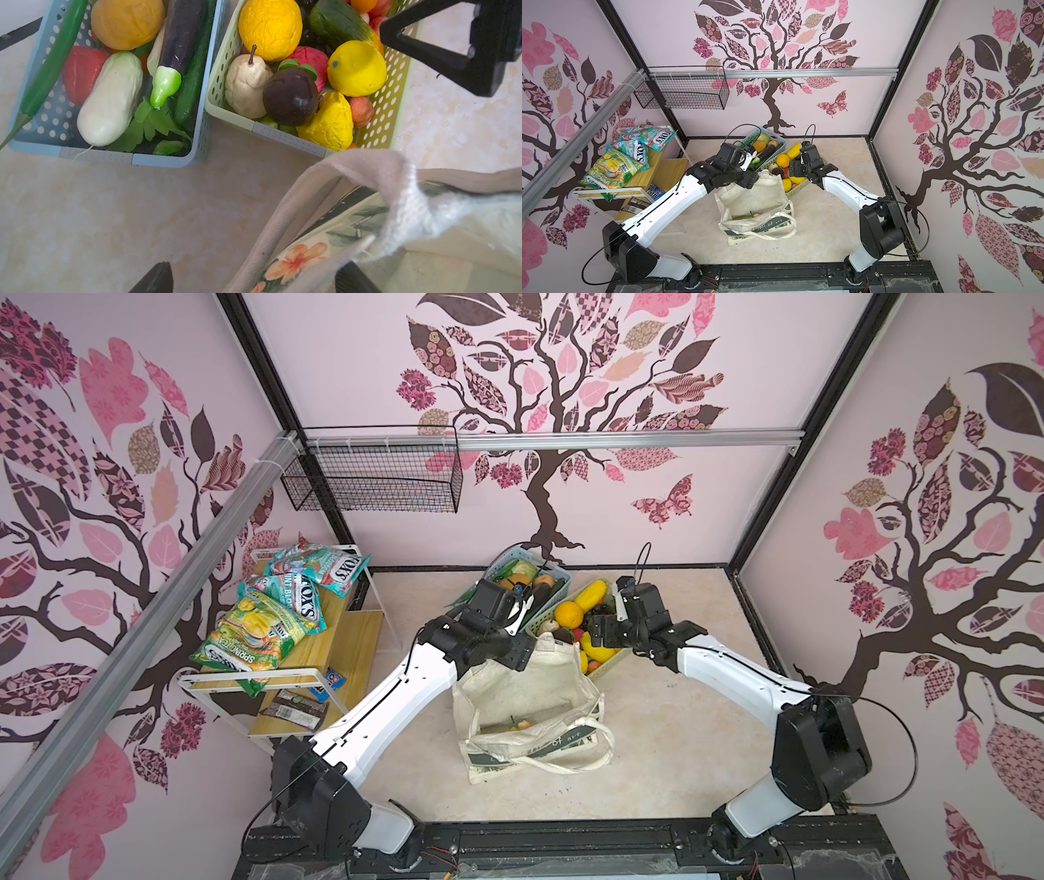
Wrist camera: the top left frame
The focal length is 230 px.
Does the light blue basket at column 164, row 162 appear on the left or right relative to the tool tip?
A) left B) right
=> A
Is the light blue basket at column 164, row 162 still farther away than 3 in along the line the tool tip is pointing?
A) No B) Yes
=> B
